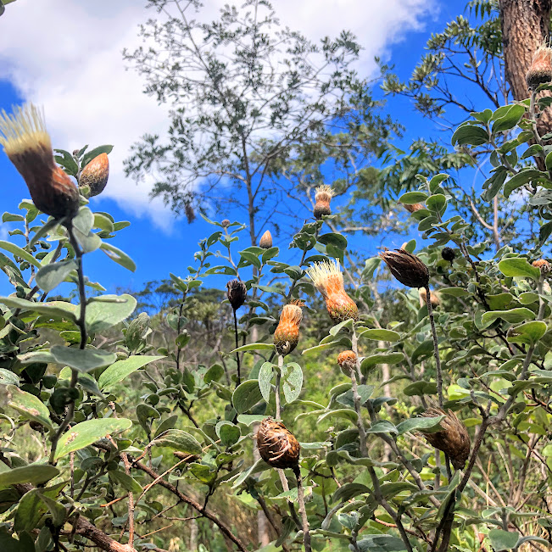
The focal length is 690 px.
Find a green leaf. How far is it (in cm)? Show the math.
Position in the image: (89, 434)
Opposite edges: (56, 448), (127, 419)
Size in pixels = sqrt((127 - 56)^2 + (448 - 419)^2) = 77 px
Real size: about 5.2 cm
Distance = focal length * real size / size in pixels = 690 * 5.2 / 77 = 46.6 cm
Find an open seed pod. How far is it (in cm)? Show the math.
Position in the image: (277, 444)
Opposite edges: (262, 421), (292, 467)
Size in pixels = sqrt((292 - 262)^2 + (467 - 421)^2) = 55 px
Real size: about 4.0 cm
Distance = focal length * real size / size in pixels = 690 * 4.0 / 55 = 50.2 cm
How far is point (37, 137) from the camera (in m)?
0.405
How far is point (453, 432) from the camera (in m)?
0.533
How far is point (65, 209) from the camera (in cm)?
40.9
